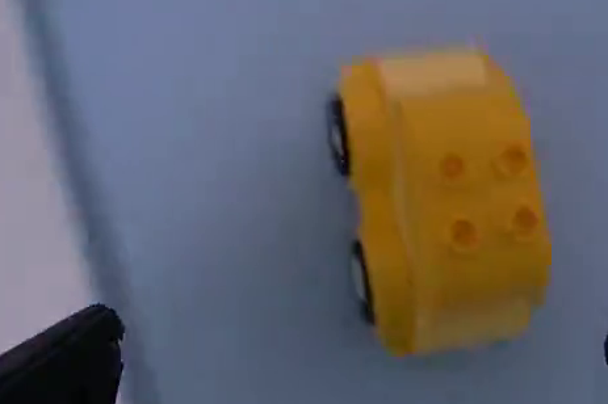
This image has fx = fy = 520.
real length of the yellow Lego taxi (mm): 84
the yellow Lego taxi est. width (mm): 51
